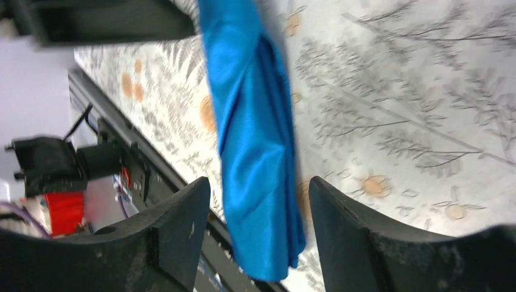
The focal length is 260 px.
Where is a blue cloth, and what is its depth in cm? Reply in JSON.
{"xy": [247, 79], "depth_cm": 20.0}
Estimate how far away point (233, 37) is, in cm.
19.5
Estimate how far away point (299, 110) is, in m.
0.215
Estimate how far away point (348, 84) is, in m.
0.183
